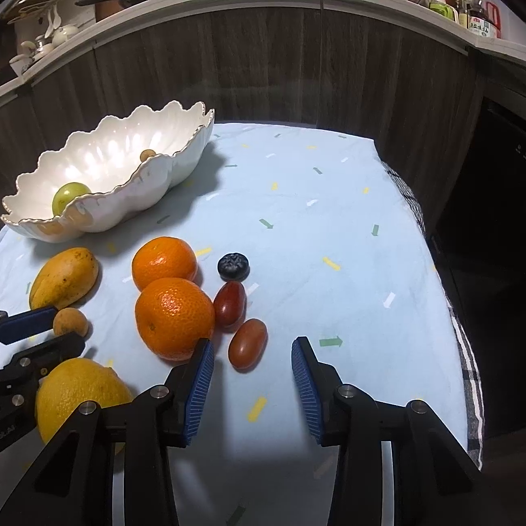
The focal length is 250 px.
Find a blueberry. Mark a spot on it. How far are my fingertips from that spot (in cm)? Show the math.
Where the fingertips would meet: pixel (254, 348), depth ≈ 12.9 cm
Blueberry: pixel (233, 267), depth ≈ 16.8 cm
Forward = object depth - fingertip depth = 16.8 - 12.9 = 3.9 cm
Right of the fingertips ≈ -1.4 cm
Down from the fingertips ≈ -4.4 cm
Straight-line distance = √(forward² + right² + down²) = √(3.9² + (-1.4)² + (-4.4)²) = 6.0 cm
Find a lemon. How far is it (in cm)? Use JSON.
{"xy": [78, 380], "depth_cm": 8.6}
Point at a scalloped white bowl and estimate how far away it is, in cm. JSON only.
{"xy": [103, 158], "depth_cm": 30.9}
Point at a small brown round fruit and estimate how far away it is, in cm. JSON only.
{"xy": [69, 320], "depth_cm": 13.7}
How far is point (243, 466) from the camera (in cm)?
10.1
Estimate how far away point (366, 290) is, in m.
0.158
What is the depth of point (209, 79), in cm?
44.8
